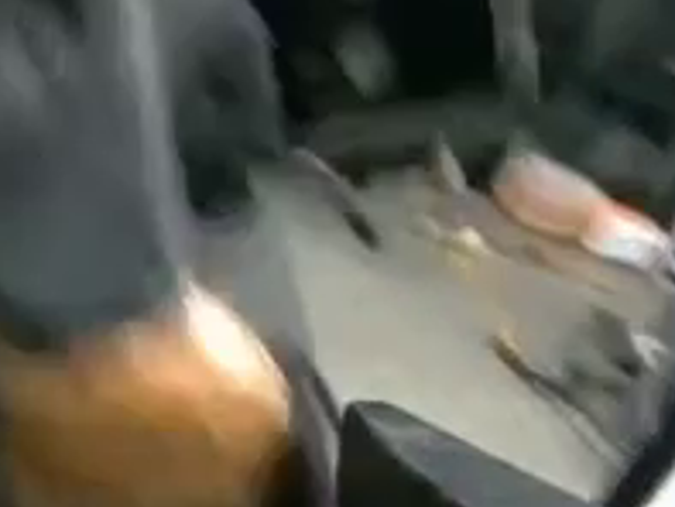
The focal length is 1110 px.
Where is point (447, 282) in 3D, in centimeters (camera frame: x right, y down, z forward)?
(43.3, 12.6, 501.6)

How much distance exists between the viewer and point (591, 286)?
5.593m

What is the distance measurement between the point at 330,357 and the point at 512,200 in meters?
2.228

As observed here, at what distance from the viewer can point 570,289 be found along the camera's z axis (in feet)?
18.537

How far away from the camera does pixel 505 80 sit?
0.189 metres

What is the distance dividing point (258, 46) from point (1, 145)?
8.1cm

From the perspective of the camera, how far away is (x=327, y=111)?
0.191 meters

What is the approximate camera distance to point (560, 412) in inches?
165.99

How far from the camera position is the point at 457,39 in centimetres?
18.6

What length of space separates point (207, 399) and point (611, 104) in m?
5.492

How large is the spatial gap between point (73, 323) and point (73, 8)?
49 mm

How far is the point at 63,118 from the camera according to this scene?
10.5 centimetres

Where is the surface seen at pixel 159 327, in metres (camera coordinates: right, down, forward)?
(-0.014, 0.006, 0.089)

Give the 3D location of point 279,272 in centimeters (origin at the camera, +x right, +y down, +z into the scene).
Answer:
(-0.9, 0.3, 17.0)

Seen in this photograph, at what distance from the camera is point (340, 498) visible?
0.111 m

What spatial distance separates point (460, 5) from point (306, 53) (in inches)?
0.96

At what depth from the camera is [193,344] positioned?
3.57 inches
